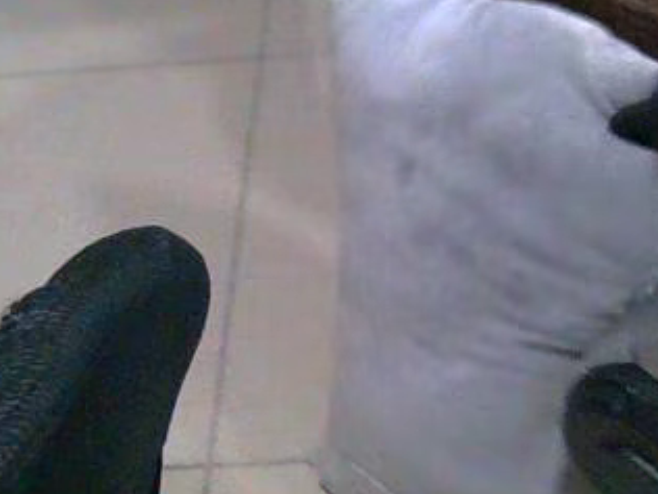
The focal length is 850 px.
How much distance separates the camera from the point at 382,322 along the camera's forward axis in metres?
0.53

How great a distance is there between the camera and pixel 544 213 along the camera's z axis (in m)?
0.44

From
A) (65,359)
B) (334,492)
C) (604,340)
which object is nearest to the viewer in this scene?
(65,359)

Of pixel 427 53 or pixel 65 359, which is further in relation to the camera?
pixel 427 53

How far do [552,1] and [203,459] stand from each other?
44.2 cm

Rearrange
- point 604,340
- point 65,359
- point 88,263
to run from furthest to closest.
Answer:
point 604,340 → point 88,263 → point 65,359

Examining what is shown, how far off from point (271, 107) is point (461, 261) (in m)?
0.55

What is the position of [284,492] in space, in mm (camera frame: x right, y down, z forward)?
(-33, 189, 667)

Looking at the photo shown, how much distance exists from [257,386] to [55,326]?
0.67m

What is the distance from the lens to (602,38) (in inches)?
16.87

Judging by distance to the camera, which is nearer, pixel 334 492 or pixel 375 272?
pixel 375 272

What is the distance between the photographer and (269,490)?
2.199ft

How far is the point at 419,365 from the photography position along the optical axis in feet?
1.67

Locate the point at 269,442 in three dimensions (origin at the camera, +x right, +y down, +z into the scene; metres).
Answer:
(-0.046, 0.158, 0.699)

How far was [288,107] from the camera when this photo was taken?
0.98 m

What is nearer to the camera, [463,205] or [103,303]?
[103,303]

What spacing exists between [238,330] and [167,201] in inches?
7.53

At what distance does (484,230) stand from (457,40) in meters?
0.10

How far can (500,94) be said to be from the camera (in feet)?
1.45

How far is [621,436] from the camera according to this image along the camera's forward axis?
0.39m

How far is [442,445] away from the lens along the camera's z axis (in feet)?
1.70

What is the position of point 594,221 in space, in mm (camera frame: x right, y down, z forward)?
(136, -13, 426)

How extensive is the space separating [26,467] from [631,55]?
1.346ft
